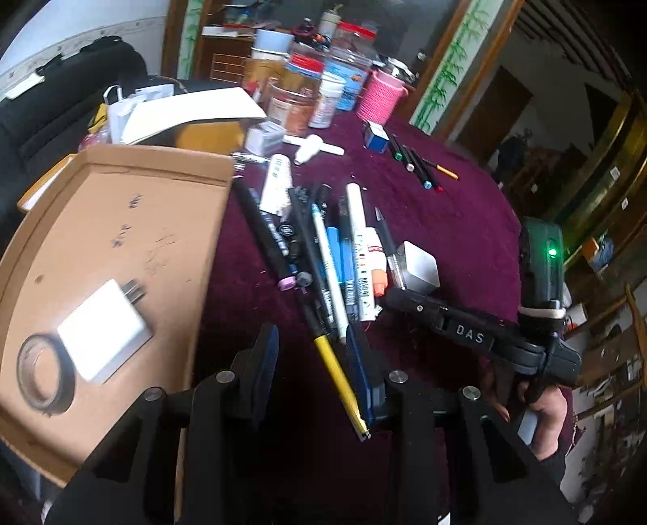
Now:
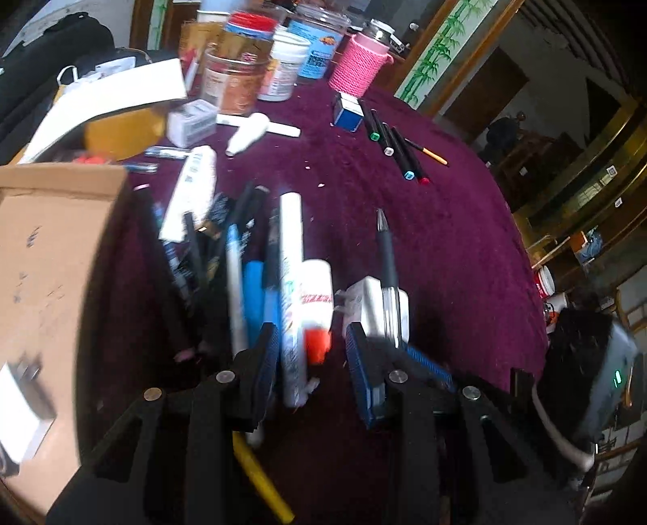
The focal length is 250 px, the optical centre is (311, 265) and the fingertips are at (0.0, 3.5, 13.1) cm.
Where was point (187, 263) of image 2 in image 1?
[285, 224]
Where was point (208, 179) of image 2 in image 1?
[287, 177]
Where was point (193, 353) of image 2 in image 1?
[294, 281]
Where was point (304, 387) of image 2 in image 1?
[373, 309]
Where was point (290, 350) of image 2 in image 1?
[363, 279]
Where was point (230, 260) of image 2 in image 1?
[316, 223]
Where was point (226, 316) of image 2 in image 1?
[319, 256]
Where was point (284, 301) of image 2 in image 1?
[357, 248]
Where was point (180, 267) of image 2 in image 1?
[279, 228]
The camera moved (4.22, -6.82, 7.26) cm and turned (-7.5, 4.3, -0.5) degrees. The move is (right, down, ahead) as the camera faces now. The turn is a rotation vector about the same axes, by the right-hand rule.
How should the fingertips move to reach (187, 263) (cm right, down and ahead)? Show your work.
Same point in image 1: (285, 224)
Lens distortion: too large to triangulate
Estimated depth ≈ 15.4 cm
Right of the camera ≈ -8.4 cm
Down from the camera ≈ -0.1 cm
Offset = (right, down, depth) − fingertips = (-8.4, -0.1, 15.4) − (0.0, 3.5, 13.1) = (-8.4, -3.6, 2.3) cm
Would closing now pinch that exact spot? no
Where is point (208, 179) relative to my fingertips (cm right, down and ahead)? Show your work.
Same point in image 1: (287, 177)
Lens distortion: too large to triangulate
Estimated depth ≈ 19.7 cm
Right of the camera ≈ -9.1 cm
Down from the camera ≈ -7.5 cm
Offset = (right, down, depth) − fingertips = (-9.1, -7.5, 19.7) − (0.0, 3.5, 13.1) = (-9.1, -11.0, 6.6) cm
Would closing now pinch that exact spot? no
